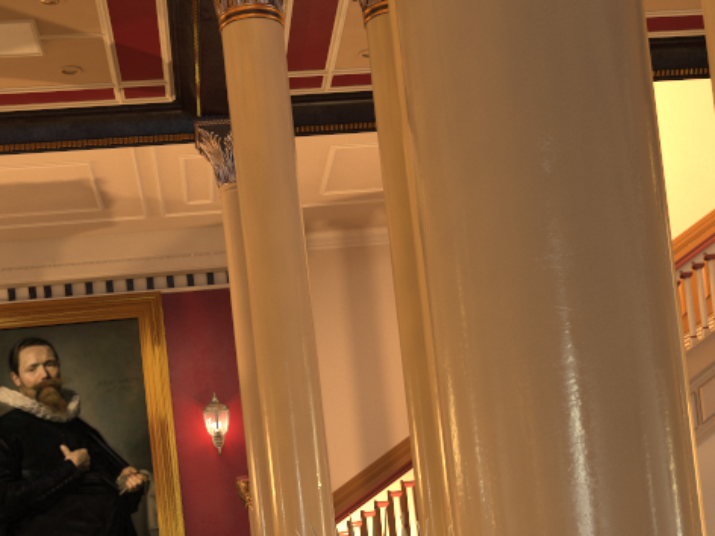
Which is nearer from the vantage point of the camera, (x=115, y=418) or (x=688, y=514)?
(x=688, y=514)

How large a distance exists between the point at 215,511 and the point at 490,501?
13693 millimetres

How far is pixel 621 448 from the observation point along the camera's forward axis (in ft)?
5.45

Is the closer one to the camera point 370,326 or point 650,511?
point 650,511

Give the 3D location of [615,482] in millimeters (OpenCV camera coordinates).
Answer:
(333, 270, 1646)

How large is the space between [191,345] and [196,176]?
2.59 m

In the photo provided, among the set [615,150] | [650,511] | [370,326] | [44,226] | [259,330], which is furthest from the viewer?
[370,326]

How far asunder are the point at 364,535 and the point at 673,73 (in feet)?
22.4

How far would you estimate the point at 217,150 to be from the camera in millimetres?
10876

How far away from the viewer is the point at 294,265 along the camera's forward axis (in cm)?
749

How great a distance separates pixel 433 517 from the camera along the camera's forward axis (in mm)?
7239

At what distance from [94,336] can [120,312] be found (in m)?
0.40

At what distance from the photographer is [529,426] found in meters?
1.68

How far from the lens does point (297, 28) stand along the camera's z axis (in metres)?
10.2

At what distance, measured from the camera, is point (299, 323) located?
7.41 m

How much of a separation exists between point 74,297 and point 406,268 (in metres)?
8.62

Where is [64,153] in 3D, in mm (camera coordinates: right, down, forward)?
(-2671, -993, 12604)

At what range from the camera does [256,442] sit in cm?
1040

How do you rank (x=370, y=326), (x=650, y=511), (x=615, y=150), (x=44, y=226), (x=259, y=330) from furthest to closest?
(x=370, y=326) > (x=44, y=226) > (x=259, y=330) > (x=615, y=150) > (x=650, y=511)

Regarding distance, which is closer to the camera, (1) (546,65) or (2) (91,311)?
(1) (546,65)

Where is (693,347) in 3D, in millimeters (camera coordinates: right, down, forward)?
(3163, 734, 12289)

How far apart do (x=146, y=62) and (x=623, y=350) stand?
30.1 feet

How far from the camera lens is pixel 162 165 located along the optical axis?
43.3ft
